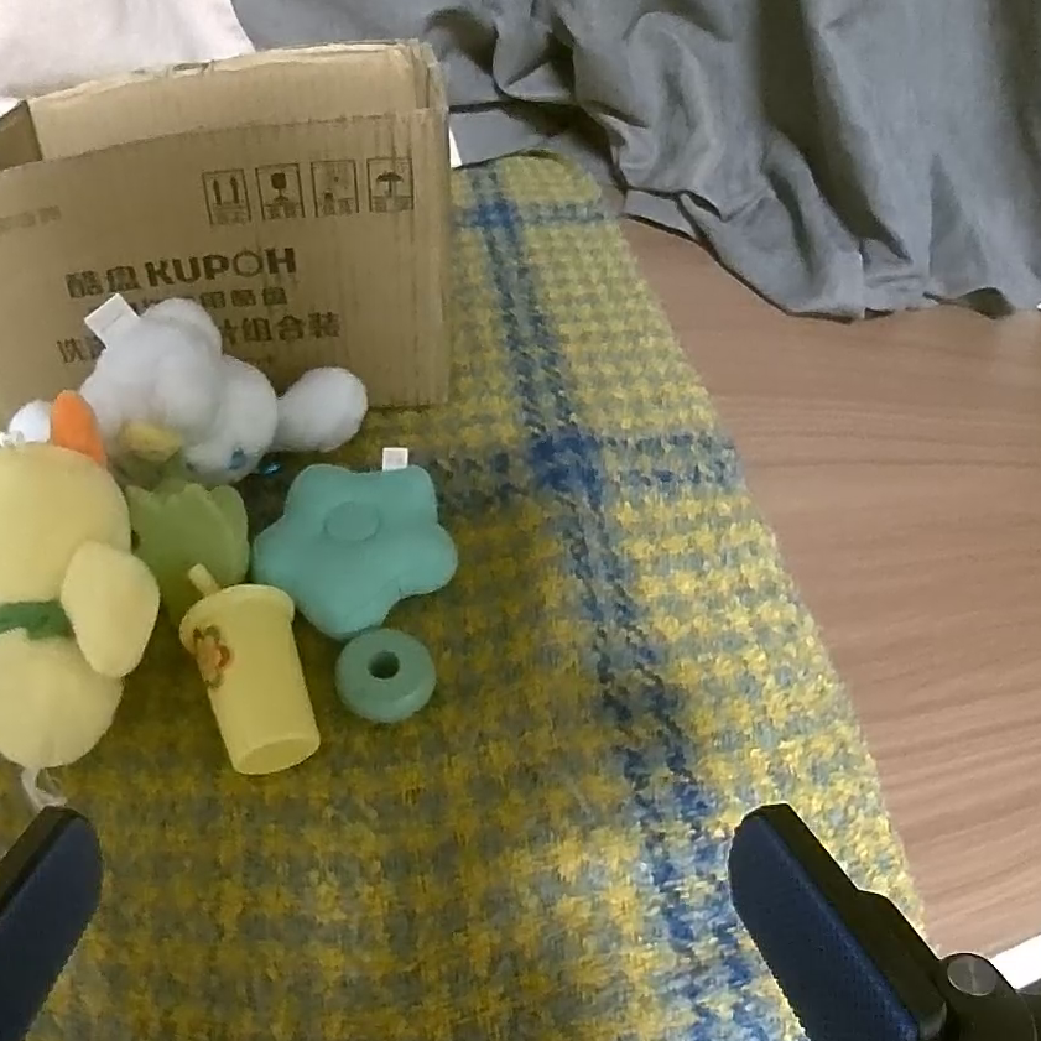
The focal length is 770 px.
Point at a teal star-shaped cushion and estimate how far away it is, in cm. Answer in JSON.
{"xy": [359, 555], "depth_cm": 28.3}
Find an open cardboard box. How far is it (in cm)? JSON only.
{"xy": [204, 239], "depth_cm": 28.1}
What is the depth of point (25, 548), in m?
0.235
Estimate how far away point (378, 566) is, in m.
0.282
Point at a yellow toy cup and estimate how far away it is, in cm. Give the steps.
Location: (254, 666)
Opposite edges: (230, 586), (267, 775)
Apparent size = √((267 − 230)² + (775 − 586)²) = 193 px
Actual size ≈ 6.5 cm
Distance from the camera = focal length × actual size ÷ apparent size = 770 × 6.5 ÷ 193 = 25.9 cm
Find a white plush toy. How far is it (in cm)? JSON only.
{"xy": [204, 400], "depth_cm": 27.0}
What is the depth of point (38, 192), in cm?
25.4
